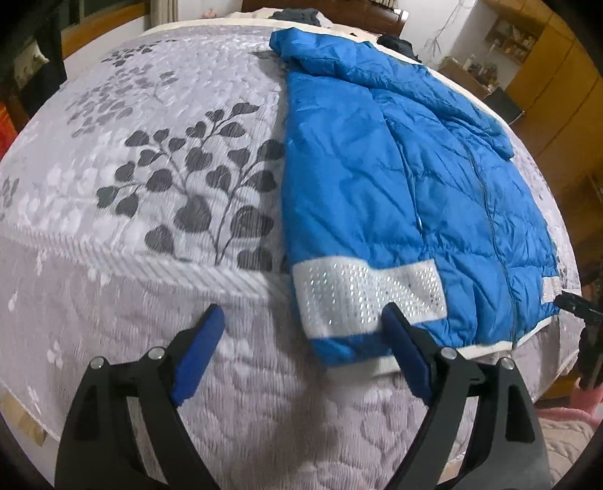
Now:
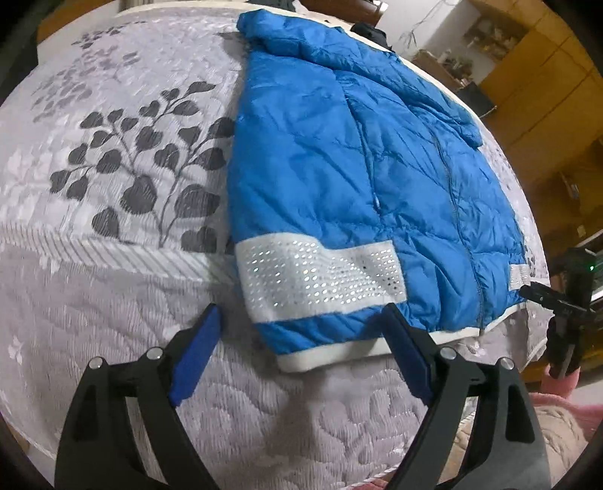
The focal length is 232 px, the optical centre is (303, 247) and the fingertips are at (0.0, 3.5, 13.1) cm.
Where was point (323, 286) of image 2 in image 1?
[373, 306]
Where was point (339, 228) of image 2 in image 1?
[386, 249]
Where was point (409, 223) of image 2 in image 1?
[449, 242]
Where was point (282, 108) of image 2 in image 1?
[327, 132]
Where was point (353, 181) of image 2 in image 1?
[398, 203]
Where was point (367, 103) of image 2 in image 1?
[404, 122]
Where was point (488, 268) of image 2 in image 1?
[522, 282]
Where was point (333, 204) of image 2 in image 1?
[380, 226]
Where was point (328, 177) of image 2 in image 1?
[374, 200]
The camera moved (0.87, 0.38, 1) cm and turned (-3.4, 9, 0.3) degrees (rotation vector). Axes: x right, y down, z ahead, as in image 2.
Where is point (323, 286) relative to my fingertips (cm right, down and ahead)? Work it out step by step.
Same point in image 1: (373, 306)
Lens distortion: too large to triangulate
Estimated depth ≈ 10.8 cm
Right of the camera = (x − centre x) × depth ÷ focal length = (323 − 303) × 10.8 ÷ 232 = 0.9 cm
Down from the camera = (y − centre y) × depth ÷ focal length = (286 − 247) × 10.8 ÷ 232 = 1.8 cm
From the fingertips = (right, down, depth) − fingertips = (0.9, 1.8, 10.8) − (0.0, 3.5, 13.1) = (0.9, -1.7, -2.3) cm
Is that point where the fingertips would close? no
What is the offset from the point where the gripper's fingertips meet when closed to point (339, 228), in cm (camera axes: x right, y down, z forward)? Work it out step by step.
Same point in image 1: (386, 249)
Lens distortion: small
Without the rotation = (386, 249) rotated by (3.4, -9, -0.3) degrees = (347, 235)
Disparity in x = 347 − 339 = 8 px, too small to triangulate
Estimated depth ≈ 13.8 cm
Right of the camera = (x − centre x) × depth ÷ focal length = (339 − 303) × 13.8 ÷ 232 = 2.1 cm
Down from the camera = (y − centre y) × depth ÷ focal length = (228 − 247) × 13.8 ÷ 232 = -1.1 cm
From the fingertips = (right, down, depth) − fingertips = (2.1, -1.1, 13.8) − (0.0, 3.5, 13.1) = (2.1, -4.6, 0.7) cm
Is that point where the fingertips would close? no
